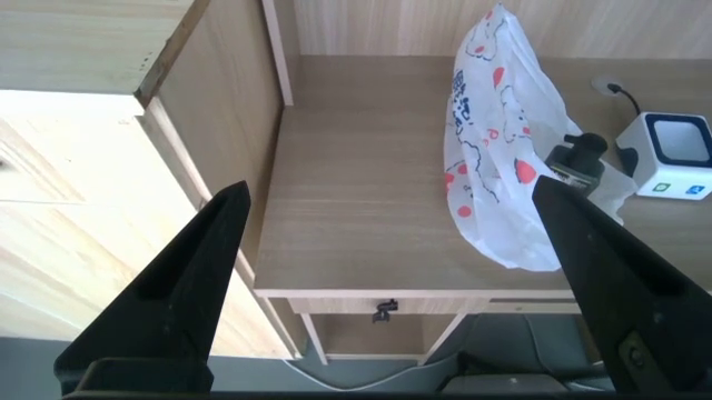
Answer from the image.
Input: What depth would a depth sensor at the camera report for the bag located at x=502, y=167 (centimetres)? Digits only.
Output: 44.0
Input: Estimate how far from the lens the spot at pixel x=334, y=120 is. I need it in centimetres. Digits only.
Output: 62.7
Input: Depth reading at the spot at pixel x=139, y=241 (centimetres)? Digits only.
Output: 46.0
Input: How far does the spot at pixel x=23, y=76 lie from the point of view of this shot (centimetres)? Digits only.
Output: 27.6
Input: If I'm looking through this camera, how far away is the spot at pixel x=573, y=269 (centimetres)? Digits only.
Output: 10.7
Input: Depth of the spot at pixel x=536, y=43 from the viewer (centimetres)? Digits only.
Output: 70.2
